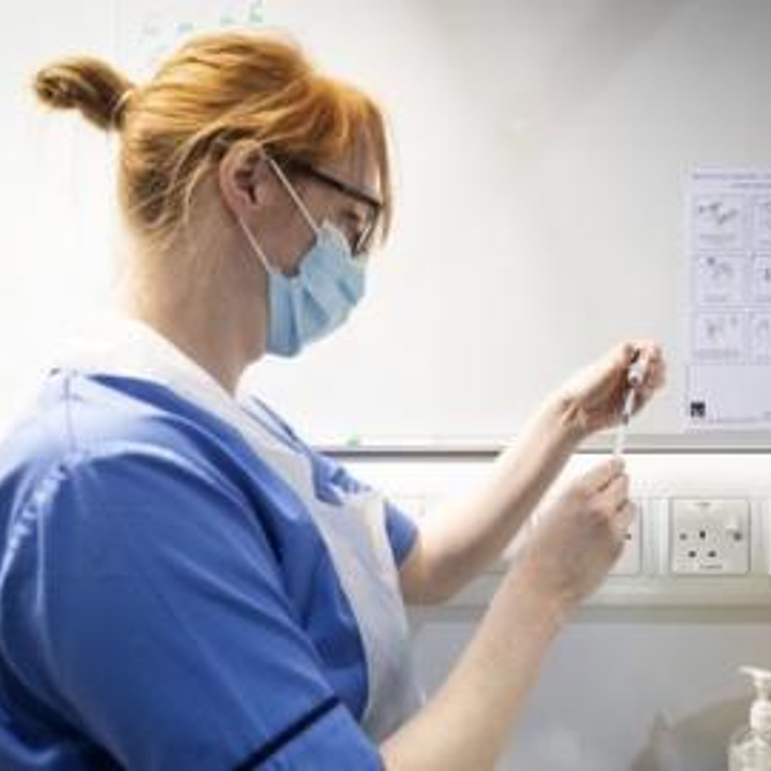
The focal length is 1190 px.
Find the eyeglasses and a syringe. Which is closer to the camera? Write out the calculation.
Eyeglasses: at (352, 195), depth ≈ 89.5 cm
Syringe: at (629, 398), depth ≈ 107.9 cm
Depths: 89.5 < 107.9
Closer to the camera: eyeglasses
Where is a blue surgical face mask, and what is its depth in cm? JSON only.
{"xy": [309, 284], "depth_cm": 89.8}
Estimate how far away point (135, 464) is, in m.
0.727
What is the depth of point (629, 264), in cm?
118.5
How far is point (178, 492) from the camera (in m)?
0.733
